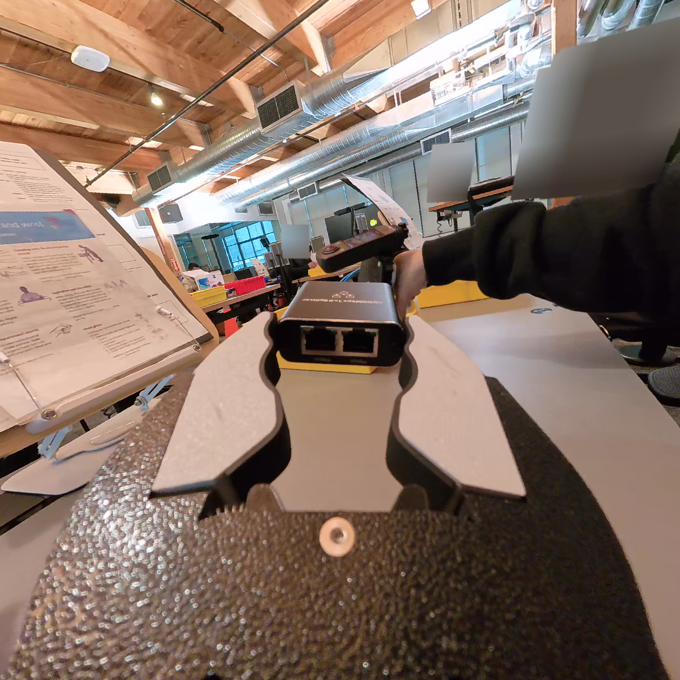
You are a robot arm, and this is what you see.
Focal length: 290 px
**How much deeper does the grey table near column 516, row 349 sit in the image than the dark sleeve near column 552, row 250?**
Approx. 10.0 cm.

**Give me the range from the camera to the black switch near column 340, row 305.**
Approx. 12.8 cm.

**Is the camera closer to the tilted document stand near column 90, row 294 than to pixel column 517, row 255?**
Nope.

